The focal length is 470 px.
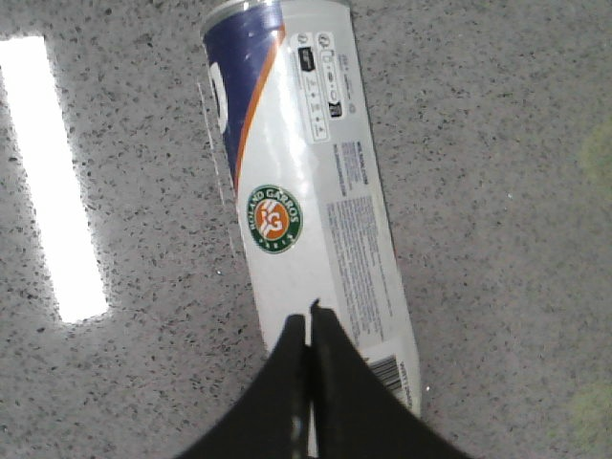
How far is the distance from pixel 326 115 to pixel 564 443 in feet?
0.920

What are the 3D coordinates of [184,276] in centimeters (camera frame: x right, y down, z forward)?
(-6.4, 3.1, 25.4)

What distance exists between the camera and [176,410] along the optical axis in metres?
0.252

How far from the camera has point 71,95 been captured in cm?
24.1

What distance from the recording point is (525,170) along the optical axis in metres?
0.314

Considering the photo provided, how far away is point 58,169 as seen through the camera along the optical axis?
0.240 m

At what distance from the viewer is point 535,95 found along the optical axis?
317 mm

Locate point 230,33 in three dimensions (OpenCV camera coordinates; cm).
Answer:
(-3.0, -7.6, 19.5)

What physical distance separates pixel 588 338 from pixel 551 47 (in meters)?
0.199

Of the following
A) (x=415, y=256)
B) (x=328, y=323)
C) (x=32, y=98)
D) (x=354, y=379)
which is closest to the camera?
(x=354, y=379)

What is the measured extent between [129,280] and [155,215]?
36 millimetres

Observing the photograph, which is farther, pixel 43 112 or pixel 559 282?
pixel 559 282

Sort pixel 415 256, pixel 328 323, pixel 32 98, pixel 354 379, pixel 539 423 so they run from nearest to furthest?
pixel 354 379 < pixel 328 323 < pixel 32 98 < pixel 415 256 < pixel 539 423

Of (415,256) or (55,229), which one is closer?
(55,229)

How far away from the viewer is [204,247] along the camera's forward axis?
0.844 ft

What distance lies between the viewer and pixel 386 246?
0.726 feet

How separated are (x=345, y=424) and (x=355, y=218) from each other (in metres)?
0.145

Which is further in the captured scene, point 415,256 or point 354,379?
point 415,256

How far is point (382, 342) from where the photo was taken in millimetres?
210

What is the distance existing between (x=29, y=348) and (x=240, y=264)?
11.1 cm

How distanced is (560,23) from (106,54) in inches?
11.48

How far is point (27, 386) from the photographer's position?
234 millimetres

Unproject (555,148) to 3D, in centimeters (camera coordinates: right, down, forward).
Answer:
(17.0, -4.7, 32.0)
